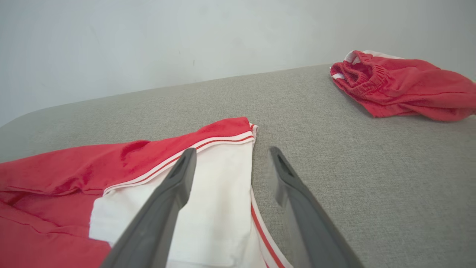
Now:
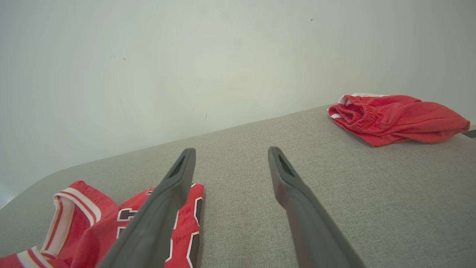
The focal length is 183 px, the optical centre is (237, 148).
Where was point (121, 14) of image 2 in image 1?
out of view
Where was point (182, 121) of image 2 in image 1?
[166, 67]
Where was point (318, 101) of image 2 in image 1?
[323, 59]
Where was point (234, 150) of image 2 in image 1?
[213, 105]
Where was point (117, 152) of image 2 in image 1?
[95, 97]
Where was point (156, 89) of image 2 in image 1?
[135, 24]
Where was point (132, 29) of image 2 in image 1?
out of view
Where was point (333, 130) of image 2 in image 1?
[331, 93]
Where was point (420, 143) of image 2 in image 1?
[428, 120]
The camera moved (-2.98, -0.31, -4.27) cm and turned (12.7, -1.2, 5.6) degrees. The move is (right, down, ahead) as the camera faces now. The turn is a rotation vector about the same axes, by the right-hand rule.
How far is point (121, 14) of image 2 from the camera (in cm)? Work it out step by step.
Same point in image 1: out of view, so can't triangulate
Estimated depth ≈ 50.7 cm
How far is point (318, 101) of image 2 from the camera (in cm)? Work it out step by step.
Same point in image 1: (323, 59)
Lens distortion: small
Corrected for the turn = (323, 59) rotated by (-12.7, 1.2, -5.6) degrees = (314, 97)
Shift in x = 314 - 318 = -4 px, too small to triangulate
Estimated depth ≈ 60.9 cm
